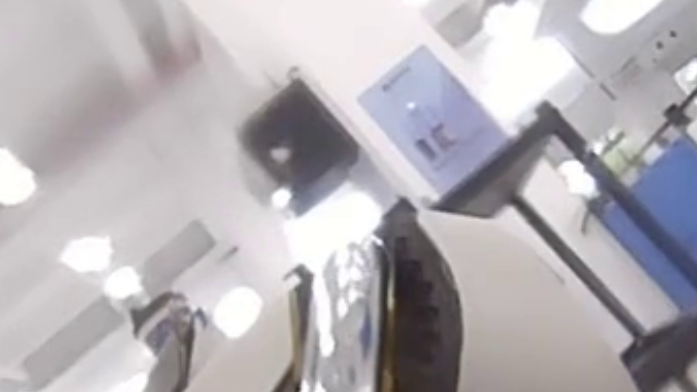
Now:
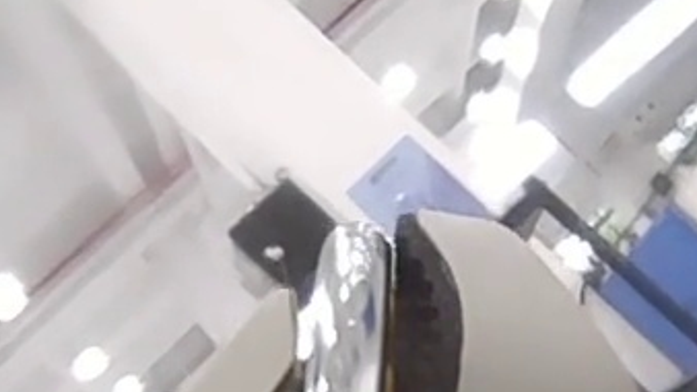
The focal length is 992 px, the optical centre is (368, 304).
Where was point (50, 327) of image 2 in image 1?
[50, 212]
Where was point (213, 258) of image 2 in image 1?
[218, 156]
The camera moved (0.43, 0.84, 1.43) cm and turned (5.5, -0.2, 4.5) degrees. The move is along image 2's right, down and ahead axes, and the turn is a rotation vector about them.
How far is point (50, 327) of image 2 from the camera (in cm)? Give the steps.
In image 1: (50, 212)
Lens distortion: small
Corrected for the turn = (50, 212) rotated by (-5.5, 0.2, -4.5) degrees = (52, 332)
Shift in y = 332 - 327 = 5 px, too small to triangulate
Estimated depth ≈ 504.1 cm
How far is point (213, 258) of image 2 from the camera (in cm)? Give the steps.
In image 1: (218, 156)
Lens distortion: small
Corrected for the turn = (218, 156) rotated by (-5.5, 0.2, -4.5) degrees = (216, 264)
Shift in y = 264 - 258 = 6 px, too small to triangulate
Estimated depth ≈ 562.4 cm
